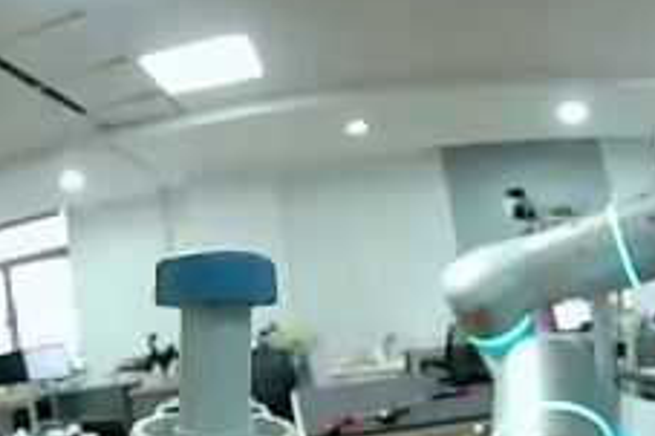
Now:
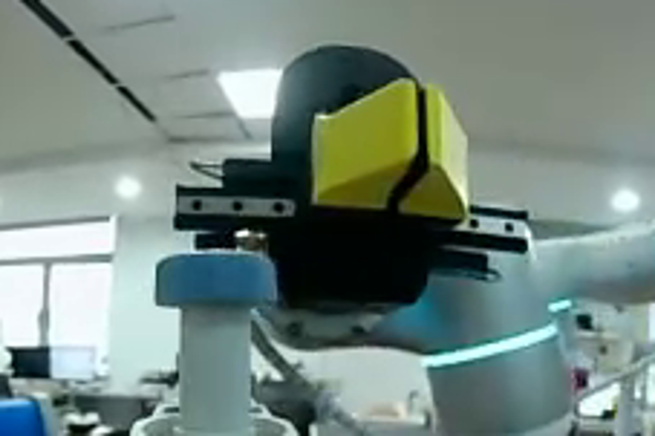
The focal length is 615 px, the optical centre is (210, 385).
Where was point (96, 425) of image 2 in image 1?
[80, 435]
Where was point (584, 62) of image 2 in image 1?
out of view
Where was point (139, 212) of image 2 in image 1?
[87, 201]
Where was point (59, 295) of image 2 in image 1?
[22, 297]
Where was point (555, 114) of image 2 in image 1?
[488, 40]
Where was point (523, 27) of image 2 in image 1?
out of view
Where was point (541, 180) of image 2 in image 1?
[487, 105]
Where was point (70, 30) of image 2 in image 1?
out of view
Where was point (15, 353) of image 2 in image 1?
out of view
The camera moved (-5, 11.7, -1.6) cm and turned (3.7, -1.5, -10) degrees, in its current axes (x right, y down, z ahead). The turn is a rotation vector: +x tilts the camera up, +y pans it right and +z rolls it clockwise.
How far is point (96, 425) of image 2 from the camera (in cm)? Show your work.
In image 1: (80, 435)
Lens distortion: small
Corrected for the turn = (80, 435) rotated by (-3.7, 1.5, 10) degrees = (86, 453)
Disparity in y = 453 - 425 = 28 px
Pixels from centre = 453 - 385 = 68 px
Depth = (focal length · move down - pixels from centre · move ahead) / disparity = (615 · 11.7 - 68 · (-1.6)) / 28 = (7195.5 - (-108.8)) / 28 = 7304.3 / 28 = 260.9 cm
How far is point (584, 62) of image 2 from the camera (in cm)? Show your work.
In image 1: out of view, so can't triangulate
Estimated depth ≈ 236.7 cm
